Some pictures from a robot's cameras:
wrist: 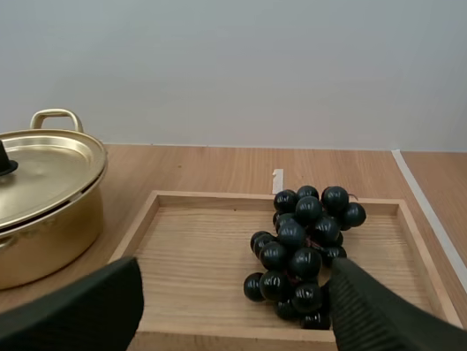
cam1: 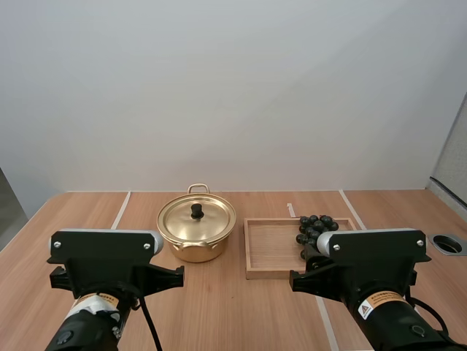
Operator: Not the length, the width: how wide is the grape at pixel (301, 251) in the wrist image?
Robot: 0.7 in
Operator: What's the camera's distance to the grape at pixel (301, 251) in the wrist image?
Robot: 9.2 in
